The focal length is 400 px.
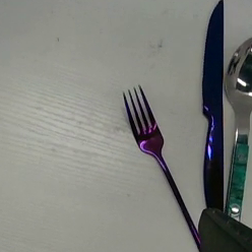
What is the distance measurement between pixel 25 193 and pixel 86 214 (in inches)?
2.17

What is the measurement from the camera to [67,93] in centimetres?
36.2

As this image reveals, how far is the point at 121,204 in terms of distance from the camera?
0.338 m

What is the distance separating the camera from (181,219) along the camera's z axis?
34.0 centimetres

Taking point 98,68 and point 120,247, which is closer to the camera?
point 120,247

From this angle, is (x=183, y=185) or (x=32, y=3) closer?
(x=183, y=185)

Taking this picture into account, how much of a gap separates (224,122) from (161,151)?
0.065m

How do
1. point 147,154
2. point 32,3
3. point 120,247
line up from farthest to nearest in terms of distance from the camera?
point 32,3 > point 147,154 > point 120,247

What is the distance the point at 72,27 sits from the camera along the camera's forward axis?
1.251 feet

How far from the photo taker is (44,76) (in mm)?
365

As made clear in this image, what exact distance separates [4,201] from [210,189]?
179 millimetres

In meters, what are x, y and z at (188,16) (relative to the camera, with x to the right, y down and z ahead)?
(0.059, -0.103, 0.396)

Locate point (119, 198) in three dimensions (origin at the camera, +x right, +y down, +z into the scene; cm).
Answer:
(-0.6, 6.3, 34.0)

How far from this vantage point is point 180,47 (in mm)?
386

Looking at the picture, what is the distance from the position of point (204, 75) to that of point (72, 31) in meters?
0.129

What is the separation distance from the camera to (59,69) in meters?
0.368

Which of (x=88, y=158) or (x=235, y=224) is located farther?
(x=88, y=158)

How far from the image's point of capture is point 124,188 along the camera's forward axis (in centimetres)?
34.3

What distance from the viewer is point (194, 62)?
1.257 feet

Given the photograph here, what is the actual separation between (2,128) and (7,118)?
0.034 ft

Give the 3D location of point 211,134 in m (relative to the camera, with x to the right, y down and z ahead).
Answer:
(0.077, 0.008, 0.362)

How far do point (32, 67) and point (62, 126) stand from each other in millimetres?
62

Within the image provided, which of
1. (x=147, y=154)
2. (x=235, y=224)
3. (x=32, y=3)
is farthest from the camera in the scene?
(x=32, y=3)
